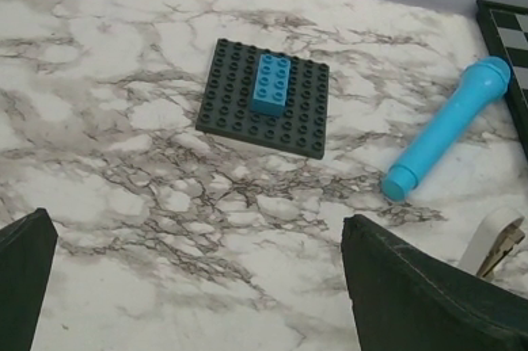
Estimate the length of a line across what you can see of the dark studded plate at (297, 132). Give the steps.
Actual span ~ 12.5 cm
Opposite edges: (207, 83), (326, 112)
Span in pixels = sqrt((326 - 207)**2 + (112 - 83)**2) = 122 px
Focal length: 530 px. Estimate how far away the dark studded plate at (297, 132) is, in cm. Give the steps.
Depth = focal length * actual span / span in pixels = 530 * 12.5 / 122 = 54.3 cm
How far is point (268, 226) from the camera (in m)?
0.469
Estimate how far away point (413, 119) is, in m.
0.577
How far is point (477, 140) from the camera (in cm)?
57.5
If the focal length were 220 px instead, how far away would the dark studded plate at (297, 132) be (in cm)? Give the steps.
Depth = focal length * actual span / span in pixels = 220 * 12.5 / 122 = 22.5 cm
